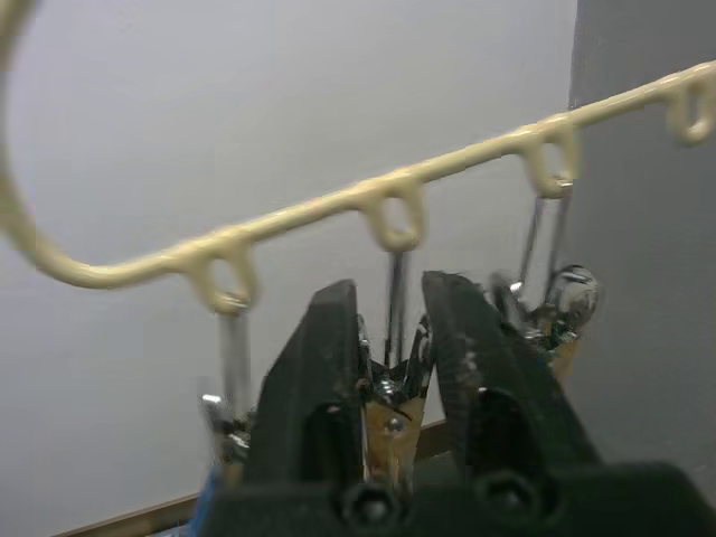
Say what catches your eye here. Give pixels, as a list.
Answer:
- grey metal clip [393, 385]

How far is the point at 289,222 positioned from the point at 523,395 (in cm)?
7.8

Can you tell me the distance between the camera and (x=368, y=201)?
0.384 ft

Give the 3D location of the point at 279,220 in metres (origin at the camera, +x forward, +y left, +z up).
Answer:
(0.122, 0.023, 0.013)

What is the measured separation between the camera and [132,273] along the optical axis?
119 millimetres

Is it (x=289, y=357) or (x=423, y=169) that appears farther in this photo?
(x=423, y=169)

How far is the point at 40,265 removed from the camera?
0.119m

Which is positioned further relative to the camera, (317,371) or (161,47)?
(161,47)

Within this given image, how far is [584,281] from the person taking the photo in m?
0.209

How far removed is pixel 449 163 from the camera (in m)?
0.135

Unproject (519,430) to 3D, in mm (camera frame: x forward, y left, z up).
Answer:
(63, -23, -23)

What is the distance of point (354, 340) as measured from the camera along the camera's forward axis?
0.252 feet

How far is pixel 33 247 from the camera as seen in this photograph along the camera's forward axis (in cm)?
11.7

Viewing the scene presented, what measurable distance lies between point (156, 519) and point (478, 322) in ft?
3.409

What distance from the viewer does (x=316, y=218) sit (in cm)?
12.0

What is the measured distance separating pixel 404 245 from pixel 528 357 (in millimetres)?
58

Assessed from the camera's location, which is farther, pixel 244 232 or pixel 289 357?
pixel 244 232

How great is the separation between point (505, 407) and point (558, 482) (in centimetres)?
1.8
